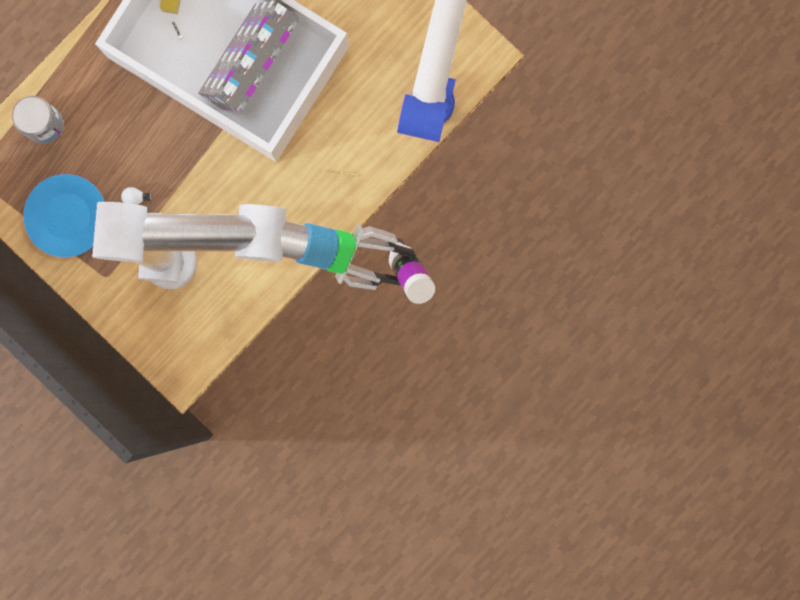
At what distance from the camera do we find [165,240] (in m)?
2.343

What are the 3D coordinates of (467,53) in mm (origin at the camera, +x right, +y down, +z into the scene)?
(129, -470, 2965)

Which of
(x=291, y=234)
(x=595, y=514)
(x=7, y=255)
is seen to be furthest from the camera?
(x=595, y=514)

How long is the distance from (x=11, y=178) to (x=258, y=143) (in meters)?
0.497

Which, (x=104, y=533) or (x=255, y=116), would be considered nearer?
(x=255, y=116)

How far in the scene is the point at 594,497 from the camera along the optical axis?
3.832 metres

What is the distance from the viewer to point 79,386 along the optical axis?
2.850 m

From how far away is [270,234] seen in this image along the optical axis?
2.431 meters

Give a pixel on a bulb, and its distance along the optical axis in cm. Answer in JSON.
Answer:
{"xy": [135, 196], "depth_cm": 291.7}

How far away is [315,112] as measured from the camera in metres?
2.960

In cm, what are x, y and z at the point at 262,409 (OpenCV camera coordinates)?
(-34.0, 27.1, 384.6)

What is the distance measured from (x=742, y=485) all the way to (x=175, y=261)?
1.708 metres

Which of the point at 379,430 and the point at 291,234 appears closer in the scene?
the point at 291,234

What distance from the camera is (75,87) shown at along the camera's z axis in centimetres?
296.2

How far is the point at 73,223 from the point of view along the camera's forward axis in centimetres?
294.4

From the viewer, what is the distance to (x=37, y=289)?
3489 millimetres

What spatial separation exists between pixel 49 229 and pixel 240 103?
18.02 inches

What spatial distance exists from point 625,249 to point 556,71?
478 mm

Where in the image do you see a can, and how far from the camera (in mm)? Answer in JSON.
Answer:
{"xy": [37, 119], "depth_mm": 2848}
